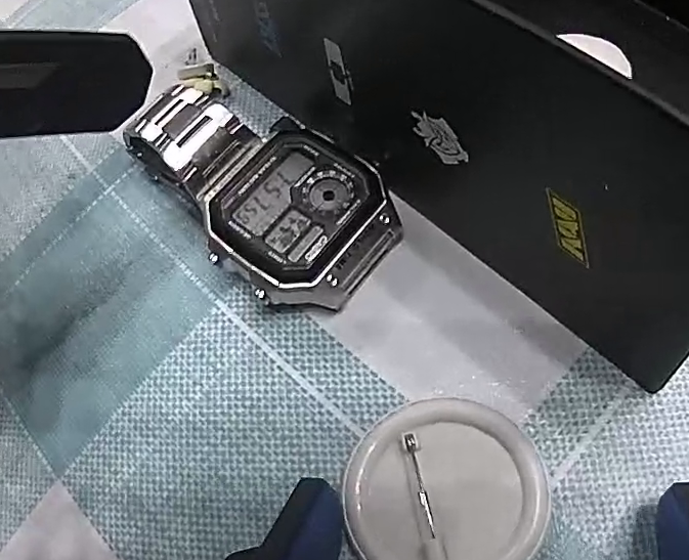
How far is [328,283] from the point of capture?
13.9 cm

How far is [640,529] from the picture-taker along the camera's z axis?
0.361 feet

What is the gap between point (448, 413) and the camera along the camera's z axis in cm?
12.7

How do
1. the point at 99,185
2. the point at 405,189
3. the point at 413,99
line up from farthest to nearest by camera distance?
the point at 99,185
the point at 405,189
the point at 413,99

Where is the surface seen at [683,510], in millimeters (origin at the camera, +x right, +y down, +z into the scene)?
(55, 39, 90)

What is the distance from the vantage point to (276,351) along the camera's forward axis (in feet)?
0.475

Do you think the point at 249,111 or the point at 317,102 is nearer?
the point at 317,102

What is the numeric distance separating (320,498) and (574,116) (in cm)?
7.6

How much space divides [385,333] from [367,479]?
0.112 feet

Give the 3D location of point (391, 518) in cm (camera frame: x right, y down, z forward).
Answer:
(0.8, 4.7, 11.9)

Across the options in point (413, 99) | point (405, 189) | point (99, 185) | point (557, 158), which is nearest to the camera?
point (557, 158)

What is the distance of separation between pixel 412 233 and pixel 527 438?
58mm

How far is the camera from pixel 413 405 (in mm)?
129

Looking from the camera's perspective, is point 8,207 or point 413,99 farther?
point 8,207

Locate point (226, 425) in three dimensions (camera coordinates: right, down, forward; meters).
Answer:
(-0.027, 0.032, 0.138)

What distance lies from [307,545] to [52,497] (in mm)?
80

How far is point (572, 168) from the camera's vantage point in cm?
9.5

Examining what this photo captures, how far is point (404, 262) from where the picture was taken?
150 millimetres

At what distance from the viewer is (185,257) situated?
16.3 cm

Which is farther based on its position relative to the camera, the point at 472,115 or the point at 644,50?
the point at 644,50

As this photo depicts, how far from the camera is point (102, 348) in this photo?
155mm

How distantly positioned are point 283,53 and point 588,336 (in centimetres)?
10.1

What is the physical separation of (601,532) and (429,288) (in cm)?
6.7
